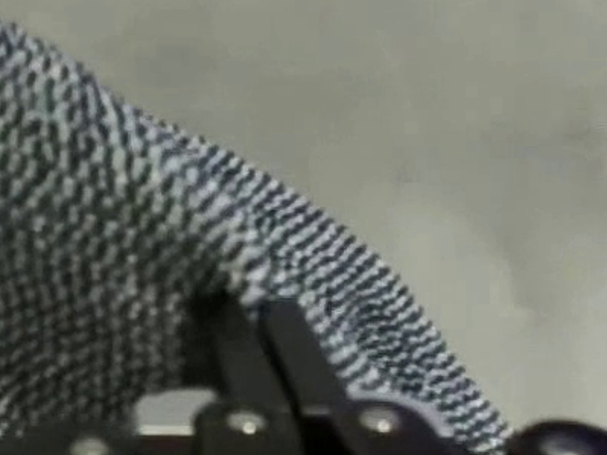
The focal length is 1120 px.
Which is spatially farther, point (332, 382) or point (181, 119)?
point (181, 119)

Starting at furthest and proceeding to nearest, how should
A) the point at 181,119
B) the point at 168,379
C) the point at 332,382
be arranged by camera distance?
the point at 181,119, the point at 168,379, the point at 332,382

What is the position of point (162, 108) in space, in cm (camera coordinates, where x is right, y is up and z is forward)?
(-3.2, 2.7, 25.0)

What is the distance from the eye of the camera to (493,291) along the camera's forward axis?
0.293 m

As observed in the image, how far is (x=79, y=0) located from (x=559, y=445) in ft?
0.507

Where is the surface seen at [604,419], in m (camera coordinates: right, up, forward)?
(0.074, -0.049, 0.307)

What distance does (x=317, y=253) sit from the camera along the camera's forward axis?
18.6 centimetres

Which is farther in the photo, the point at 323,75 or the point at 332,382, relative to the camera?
the point at 323,75

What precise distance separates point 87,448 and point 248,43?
6.39 inches

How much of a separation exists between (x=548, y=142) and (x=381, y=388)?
14.3 cm

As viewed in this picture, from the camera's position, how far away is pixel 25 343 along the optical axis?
0.177 m

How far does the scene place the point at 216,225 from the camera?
0.561ft

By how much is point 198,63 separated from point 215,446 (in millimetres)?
148

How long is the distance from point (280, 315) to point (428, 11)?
0.501 ft

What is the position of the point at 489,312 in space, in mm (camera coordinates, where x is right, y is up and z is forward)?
(44, -21, 292)

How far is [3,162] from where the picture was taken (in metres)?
0.165

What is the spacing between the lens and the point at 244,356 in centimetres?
14.8

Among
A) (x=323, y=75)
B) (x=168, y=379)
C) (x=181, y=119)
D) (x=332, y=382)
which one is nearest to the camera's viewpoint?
(x=332, y=382)

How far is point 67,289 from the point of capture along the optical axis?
6.79 inches

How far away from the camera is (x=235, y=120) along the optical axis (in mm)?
259

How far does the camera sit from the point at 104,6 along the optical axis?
0.245m

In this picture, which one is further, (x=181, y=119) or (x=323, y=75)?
(x=323, y=75)
